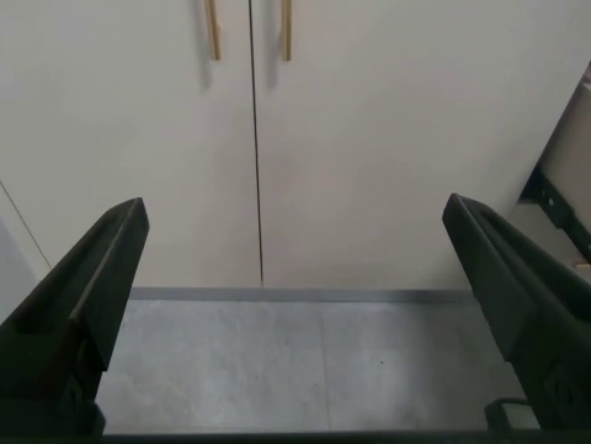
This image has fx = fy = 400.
the floor at pixel (283, 358) depth from viewpoint: 760 mm.
closer: point (351, 213) or the cabinet doors at pixel (264, 136): The cabinet doors at pixel (264, 136).
closest to lens, point (207, 349) or point (195, 117): Point (195, 117).
